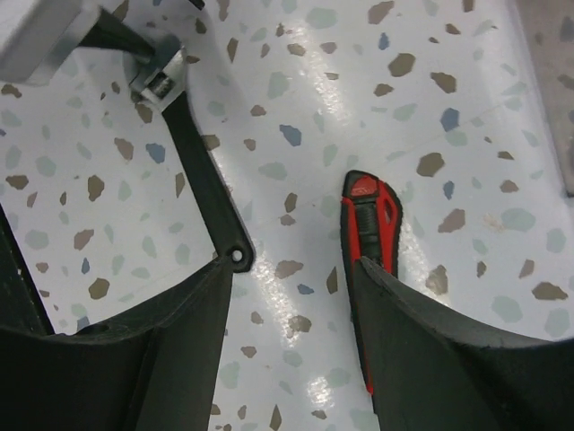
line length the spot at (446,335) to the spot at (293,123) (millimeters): 206
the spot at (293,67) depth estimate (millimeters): 250
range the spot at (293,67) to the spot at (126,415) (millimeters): 237
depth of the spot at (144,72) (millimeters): 258
